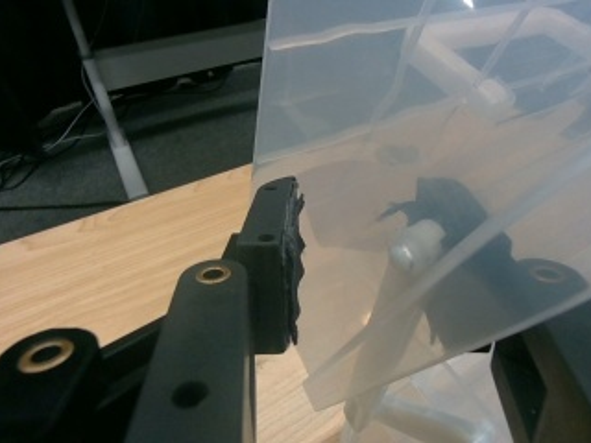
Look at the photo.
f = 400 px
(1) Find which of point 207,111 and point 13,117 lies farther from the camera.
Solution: Point 207,111 is the farther one.
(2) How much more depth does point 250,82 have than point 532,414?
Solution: Approximately 209 centimeters.
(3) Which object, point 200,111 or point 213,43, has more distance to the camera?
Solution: Point 200,111 is deeper.
